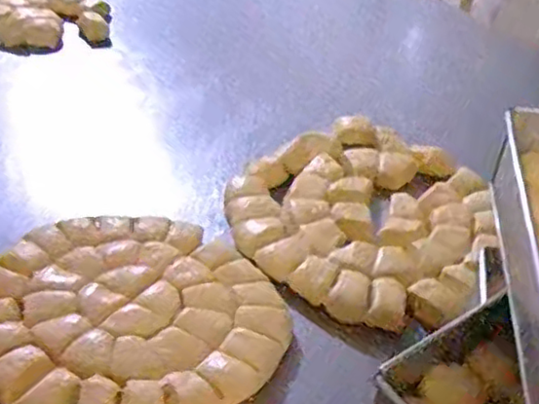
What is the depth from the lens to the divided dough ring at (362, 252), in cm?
75.8
